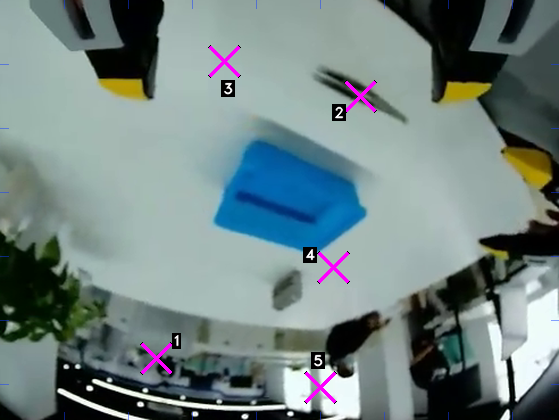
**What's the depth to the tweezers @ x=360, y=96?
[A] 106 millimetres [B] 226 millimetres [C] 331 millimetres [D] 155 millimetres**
B

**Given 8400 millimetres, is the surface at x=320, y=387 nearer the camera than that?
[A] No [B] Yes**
B

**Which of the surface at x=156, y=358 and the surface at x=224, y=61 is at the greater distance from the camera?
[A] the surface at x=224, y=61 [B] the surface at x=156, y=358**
B

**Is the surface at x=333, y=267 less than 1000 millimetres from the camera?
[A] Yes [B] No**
A

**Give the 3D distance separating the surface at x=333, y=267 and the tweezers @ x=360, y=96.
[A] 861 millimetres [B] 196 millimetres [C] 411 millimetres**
C

